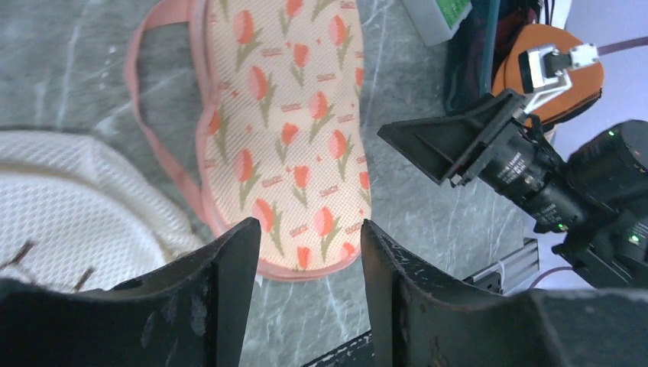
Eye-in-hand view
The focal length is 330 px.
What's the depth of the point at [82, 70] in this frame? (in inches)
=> 9.4in.
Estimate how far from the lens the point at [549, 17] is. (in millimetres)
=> 493mm.
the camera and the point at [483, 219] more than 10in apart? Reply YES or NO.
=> YES.
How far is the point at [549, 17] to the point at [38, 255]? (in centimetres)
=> 66.6cm.
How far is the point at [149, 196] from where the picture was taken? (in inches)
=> 9.8in.
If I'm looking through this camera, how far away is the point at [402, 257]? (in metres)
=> 0.098m.
